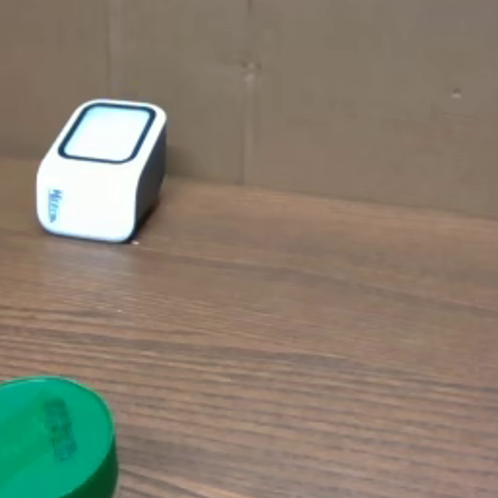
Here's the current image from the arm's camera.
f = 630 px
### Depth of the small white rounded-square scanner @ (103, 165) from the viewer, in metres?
approx. 0.524 metres

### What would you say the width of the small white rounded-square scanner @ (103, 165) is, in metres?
approx. 0.108 metres

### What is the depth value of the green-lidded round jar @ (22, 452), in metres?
approx. 0.223 metres

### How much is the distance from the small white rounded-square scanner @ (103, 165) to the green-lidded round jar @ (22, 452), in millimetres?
approx. 327 millimetres

